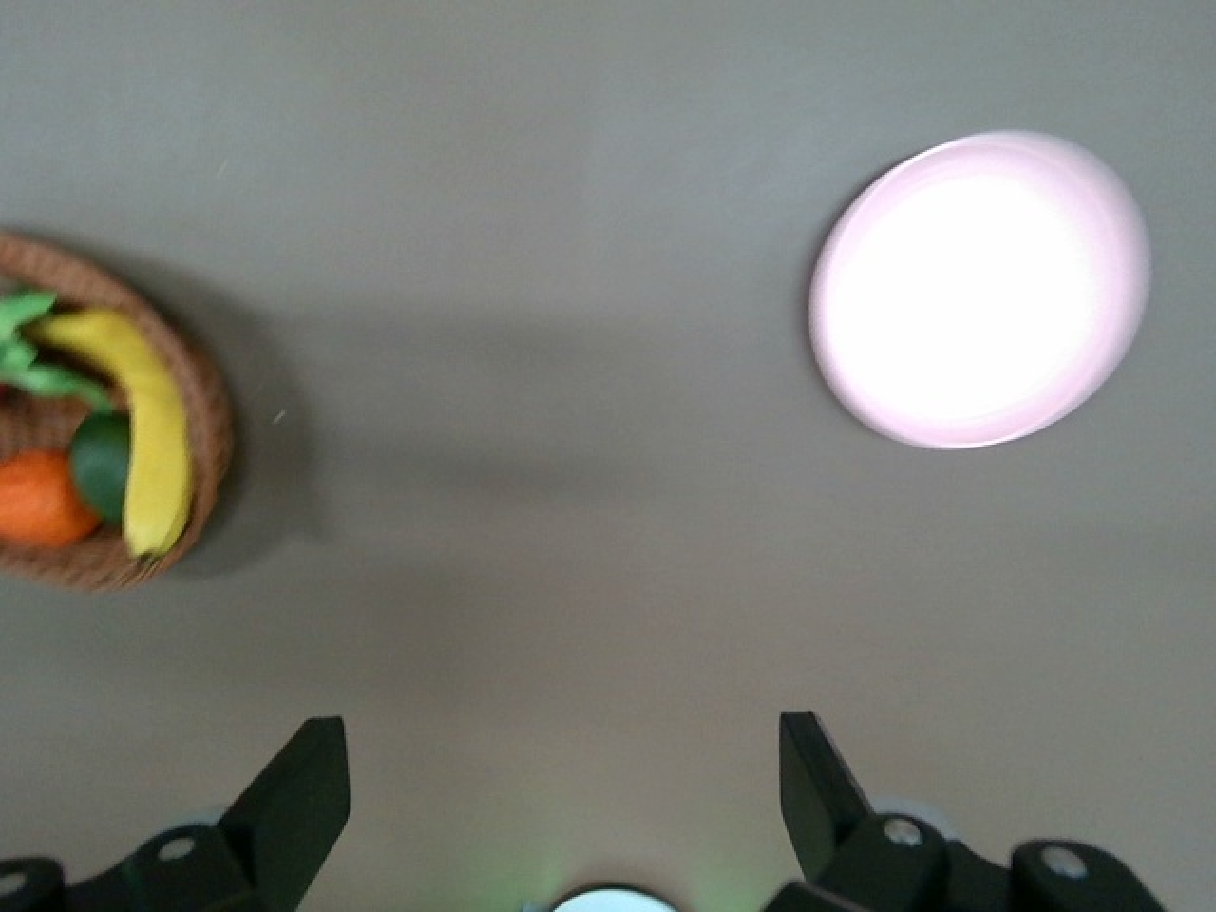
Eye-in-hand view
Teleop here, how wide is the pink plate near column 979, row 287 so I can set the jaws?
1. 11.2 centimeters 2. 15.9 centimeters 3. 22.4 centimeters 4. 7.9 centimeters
3
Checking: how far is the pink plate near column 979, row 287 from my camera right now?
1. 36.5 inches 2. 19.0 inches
2
